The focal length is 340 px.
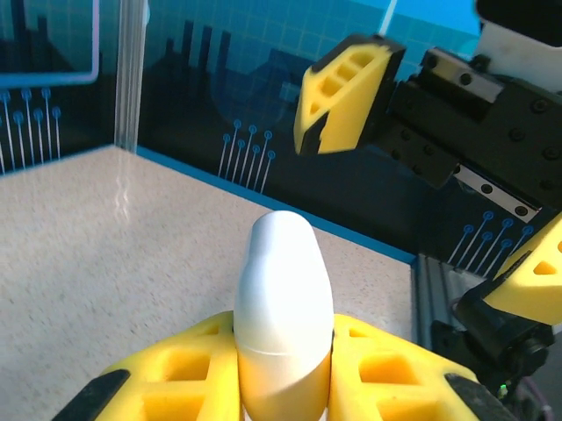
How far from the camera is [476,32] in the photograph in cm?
55.2

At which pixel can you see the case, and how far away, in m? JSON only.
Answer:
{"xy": [283, 289], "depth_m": 0.066}

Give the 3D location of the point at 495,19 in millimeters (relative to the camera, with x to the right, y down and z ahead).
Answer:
(89, -79, 140)

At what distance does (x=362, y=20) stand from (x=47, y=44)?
54.9 centimetres

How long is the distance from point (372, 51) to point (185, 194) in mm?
568

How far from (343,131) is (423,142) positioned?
0.051 metres

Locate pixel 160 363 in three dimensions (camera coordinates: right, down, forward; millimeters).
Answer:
(-24, 30, 66)

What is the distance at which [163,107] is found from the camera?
78.5cm

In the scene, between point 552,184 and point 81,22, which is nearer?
point 552,184

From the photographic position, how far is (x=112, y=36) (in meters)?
0.703

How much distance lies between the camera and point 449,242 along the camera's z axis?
0.689 metres

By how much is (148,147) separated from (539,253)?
853 millimetres

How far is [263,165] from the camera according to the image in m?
0.758

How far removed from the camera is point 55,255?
0.446 meters

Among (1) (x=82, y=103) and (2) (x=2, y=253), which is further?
(1) (x=82, y=103)

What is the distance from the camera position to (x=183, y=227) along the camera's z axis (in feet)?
1.896

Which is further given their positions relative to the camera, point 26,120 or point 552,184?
point 26,120

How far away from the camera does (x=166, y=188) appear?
26.76 inches
